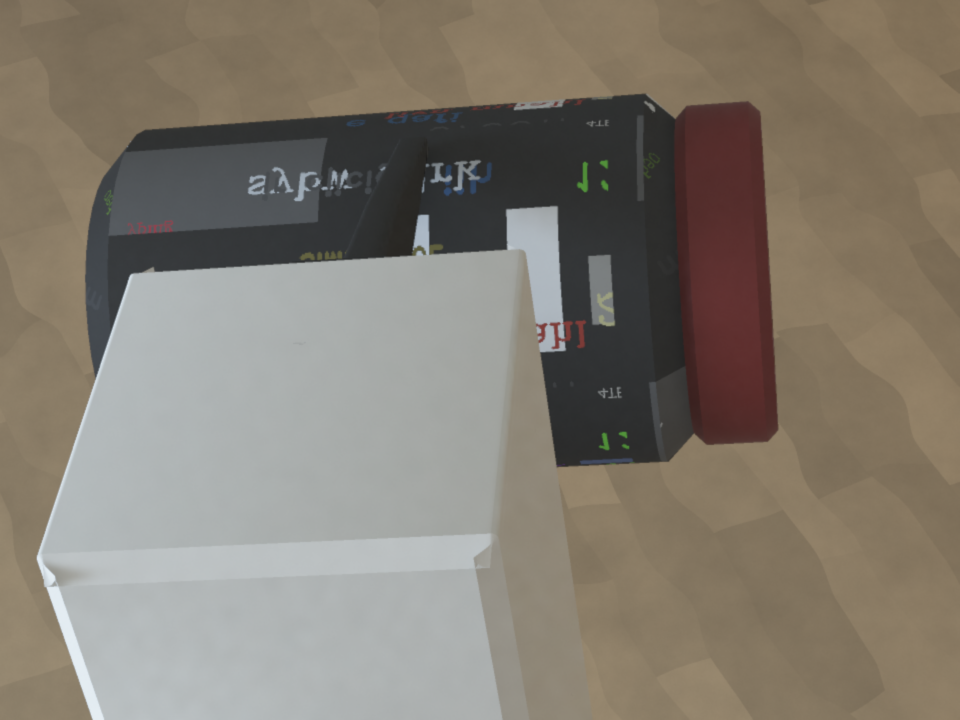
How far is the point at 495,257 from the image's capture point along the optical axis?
294 mm

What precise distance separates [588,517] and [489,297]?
1.539 m

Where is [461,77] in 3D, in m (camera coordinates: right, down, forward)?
(-0.018, -0.275, 2.131)

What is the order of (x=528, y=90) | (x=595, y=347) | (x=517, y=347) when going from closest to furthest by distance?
1. (x=517, y=347)
2. (x=595, y=347)
3. (x=528, y=90)

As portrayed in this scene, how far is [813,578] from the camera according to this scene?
1.790 m

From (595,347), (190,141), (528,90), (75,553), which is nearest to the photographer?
(75,553)

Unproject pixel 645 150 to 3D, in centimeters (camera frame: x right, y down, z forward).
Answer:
(2.8, -3.6, 37.3)

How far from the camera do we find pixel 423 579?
25.3cm

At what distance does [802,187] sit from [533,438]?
5.906 ft

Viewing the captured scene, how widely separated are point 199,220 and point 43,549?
12.8 cm

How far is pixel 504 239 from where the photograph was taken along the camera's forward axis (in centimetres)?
36.9

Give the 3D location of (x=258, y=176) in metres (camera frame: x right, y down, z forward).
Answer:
(-0.039, -0.032, 0.382)

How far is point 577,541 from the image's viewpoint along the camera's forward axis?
1.802 meters

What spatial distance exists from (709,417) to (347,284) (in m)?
0.106

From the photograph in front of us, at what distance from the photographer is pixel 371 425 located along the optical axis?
27.0 centimetres

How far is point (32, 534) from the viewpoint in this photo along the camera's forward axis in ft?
5.855

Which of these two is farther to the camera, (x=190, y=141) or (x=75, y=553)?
(x=190, y=141)

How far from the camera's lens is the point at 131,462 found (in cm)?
27.0

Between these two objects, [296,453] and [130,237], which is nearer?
[296,453]

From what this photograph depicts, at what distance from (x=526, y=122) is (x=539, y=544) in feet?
0.370

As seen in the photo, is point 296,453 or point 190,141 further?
point 190,141

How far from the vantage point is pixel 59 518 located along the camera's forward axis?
263 millimetres

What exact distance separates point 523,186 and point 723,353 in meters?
0.044
